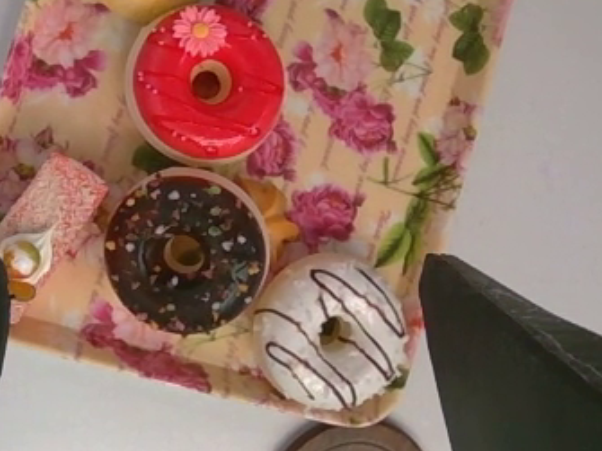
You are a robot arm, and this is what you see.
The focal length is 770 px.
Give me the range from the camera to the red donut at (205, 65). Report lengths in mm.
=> 327 millimeters
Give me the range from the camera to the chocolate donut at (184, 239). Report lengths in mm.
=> 324 millimeters
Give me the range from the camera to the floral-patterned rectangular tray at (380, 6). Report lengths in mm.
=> 369 millimeters
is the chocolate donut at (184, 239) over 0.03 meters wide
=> yes
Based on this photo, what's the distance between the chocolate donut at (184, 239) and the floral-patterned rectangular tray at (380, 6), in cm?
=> 14.8 centimeters
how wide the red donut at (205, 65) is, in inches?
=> 2.5 inches
